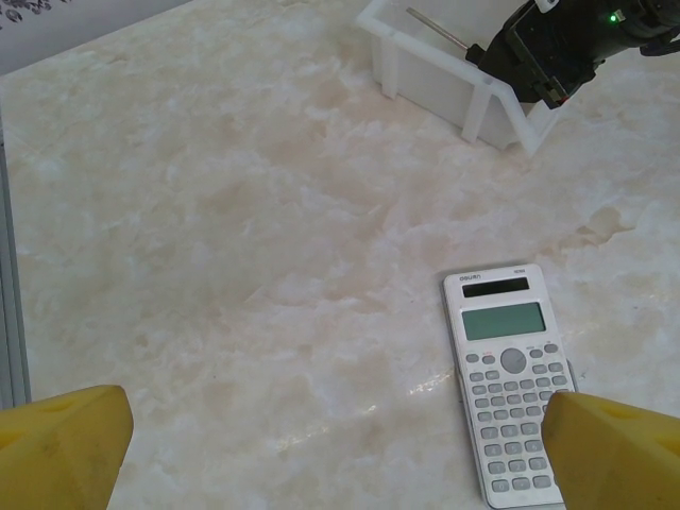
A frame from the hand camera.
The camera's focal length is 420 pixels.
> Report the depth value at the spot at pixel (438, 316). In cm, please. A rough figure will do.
Around 34 cm.
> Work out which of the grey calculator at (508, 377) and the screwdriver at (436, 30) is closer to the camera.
The grey calculator is nearer.
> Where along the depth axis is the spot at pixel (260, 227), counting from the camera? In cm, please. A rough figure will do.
39 cm from the camera.
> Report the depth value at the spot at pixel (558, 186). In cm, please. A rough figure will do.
It's about 36 cm away.
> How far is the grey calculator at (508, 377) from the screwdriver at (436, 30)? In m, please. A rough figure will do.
Straight line: 0.35 m.
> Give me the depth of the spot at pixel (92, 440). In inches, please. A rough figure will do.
Approximately 3 in.
